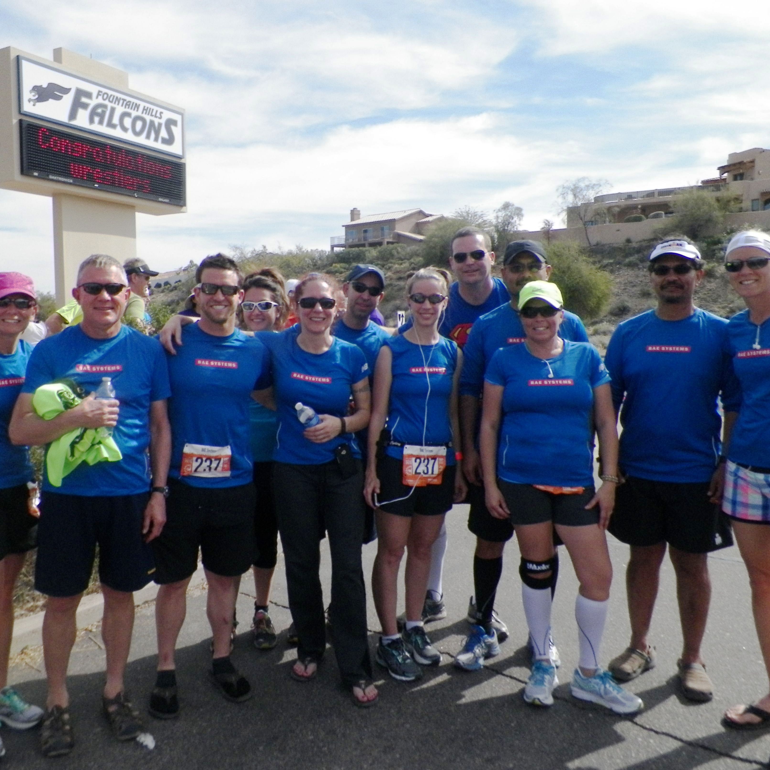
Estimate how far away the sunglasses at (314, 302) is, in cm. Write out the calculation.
Edges: (297, 302), (335, 303)
Real size parallel to the image plane: about 14.9 cm
Size in the image = sqrt((335 - 297)^2 + (303 - 302)^2) = 38 px
Focal length: about 740 px
Distance = focal length * real size / size in the image = 740 * 14.9 / 38 = 290.2 cm
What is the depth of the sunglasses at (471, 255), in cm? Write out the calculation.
Edges: (452, 257), (486, 253)
Real size parallel to the image plane: about 16.1 cm
Size in the image = sqrt((486 - 452)^2 + (257 - 253)^2) = 34 px
Distance = focal length * real size / size in the image = 740 * 16.1 / 34 = 350.4 cm
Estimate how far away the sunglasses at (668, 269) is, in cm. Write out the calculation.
Edges: (649, 270), (696, 268)
Real size parallel to the image plane: about 18.0 cm
Size in the image = sqrt((696 - 649)^2 + (270 - 268)^2) = 47 px
Distance = focal length * real size / size in the image = 740 * 18.0 / 47 = 283.4 cm
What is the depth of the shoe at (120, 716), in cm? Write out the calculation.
Edges: (102, 696), (126, 740)
Real size parallel to the image plane: about 18.8 cm
Size in the image = sqrt((126 - 102)^2 + (740 - 696)^2) = 50 px
Distance = focal length * real size / size in the image = 740 * 18.8 / 50 = 278.2 cm
